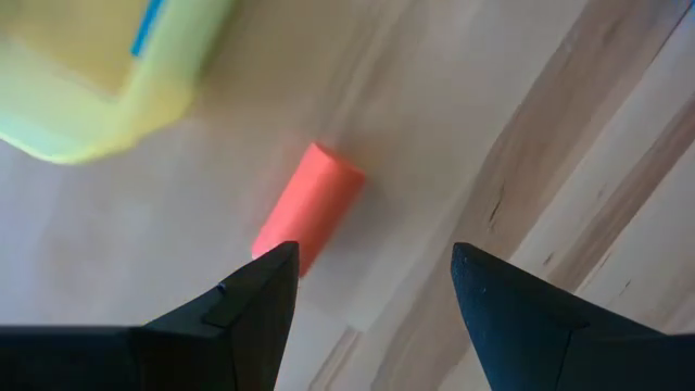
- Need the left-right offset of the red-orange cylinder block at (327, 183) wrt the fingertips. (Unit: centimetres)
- 2.0cm left.
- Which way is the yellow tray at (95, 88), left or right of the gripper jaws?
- Looks like left.
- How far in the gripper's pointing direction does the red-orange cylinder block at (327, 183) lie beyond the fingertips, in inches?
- Roughly 1.8in ahead of the tips.
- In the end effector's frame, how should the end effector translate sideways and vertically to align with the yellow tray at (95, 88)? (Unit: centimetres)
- Shift 13.1cm left and 4.8cm up.
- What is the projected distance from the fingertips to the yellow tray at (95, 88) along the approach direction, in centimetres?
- About 7.5cm.
